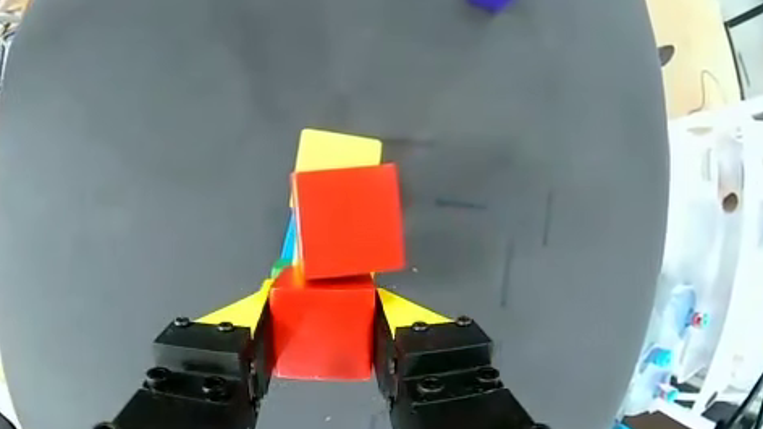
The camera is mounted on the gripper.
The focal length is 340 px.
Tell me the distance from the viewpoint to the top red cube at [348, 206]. It's 3.7 in away.
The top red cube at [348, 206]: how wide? My estimate is 1.1 in.
